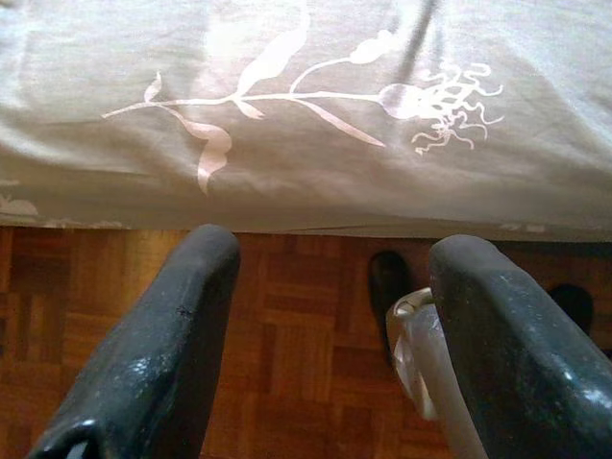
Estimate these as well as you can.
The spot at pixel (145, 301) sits 2.6 in from the camera.
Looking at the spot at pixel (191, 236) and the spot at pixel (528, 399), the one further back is the spot at pixel (191, 236).
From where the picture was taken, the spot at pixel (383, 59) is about 8.8 in away.
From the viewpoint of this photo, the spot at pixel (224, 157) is 9.7 in away.
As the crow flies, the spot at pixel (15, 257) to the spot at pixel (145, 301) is 36.9 in.
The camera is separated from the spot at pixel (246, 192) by 10.0 in.
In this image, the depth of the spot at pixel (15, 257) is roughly 31.5 in.
